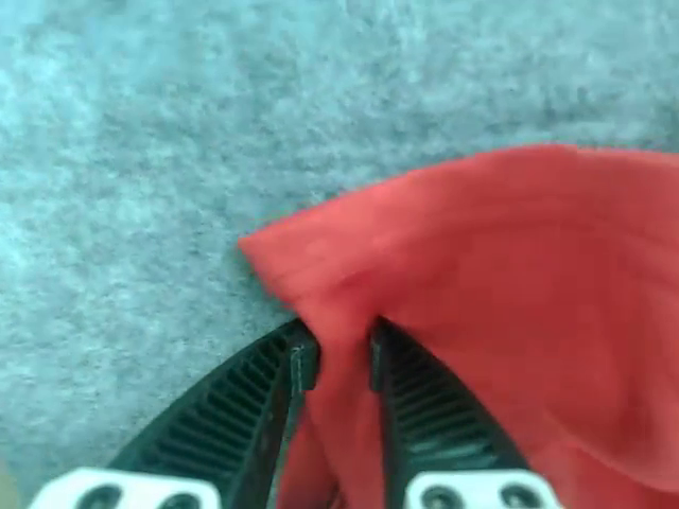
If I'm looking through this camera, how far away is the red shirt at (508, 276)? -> Around 114 mm.
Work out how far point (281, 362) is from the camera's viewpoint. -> Maybe 107 mm.
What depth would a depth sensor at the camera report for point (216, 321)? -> It's 117 mm away.
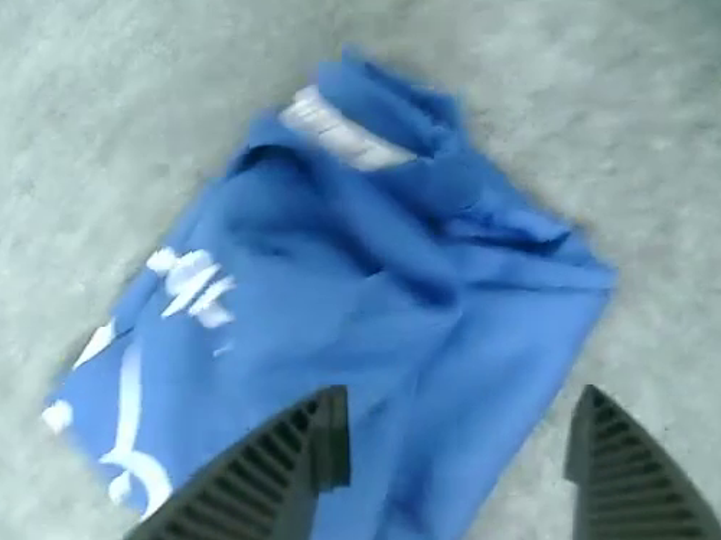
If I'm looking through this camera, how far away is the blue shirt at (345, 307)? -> Around 198 mm.
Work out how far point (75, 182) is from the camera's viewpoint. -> Maybe 237 mm.
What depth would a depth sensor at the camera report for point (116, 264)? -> It's 237 mm away.
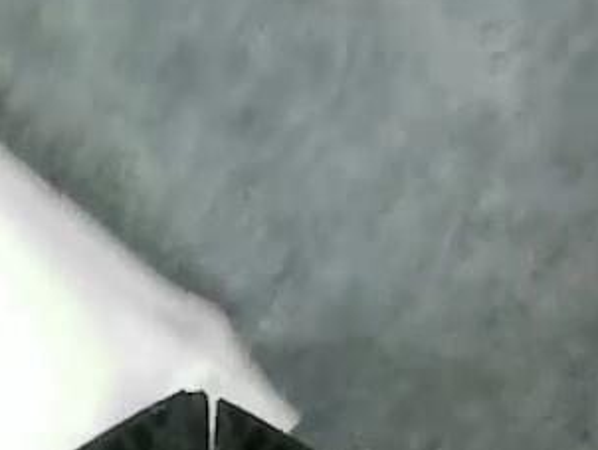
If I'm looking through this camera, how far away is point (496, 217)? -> Around 162 mm.
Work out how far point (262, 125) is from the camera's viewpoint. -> Maybe 154 mm.
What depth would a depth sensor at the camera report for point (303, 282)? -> It's 157 mm away.
